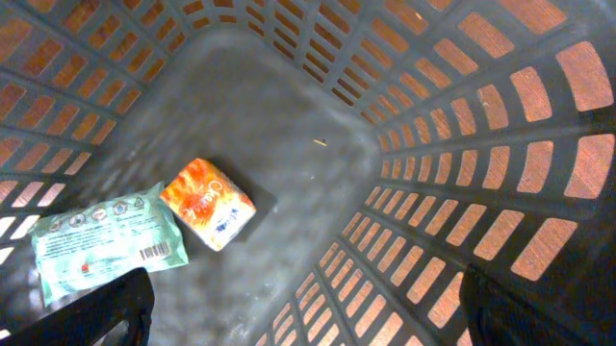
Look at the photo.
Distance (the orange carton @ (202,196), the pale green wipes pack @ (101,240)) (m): 0.095
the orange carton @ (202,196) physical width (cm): 5.4
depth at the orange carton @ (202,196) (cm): 28.2
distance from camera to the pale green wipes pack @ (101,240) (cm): 27.2
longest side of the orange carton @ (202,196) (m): 0.075
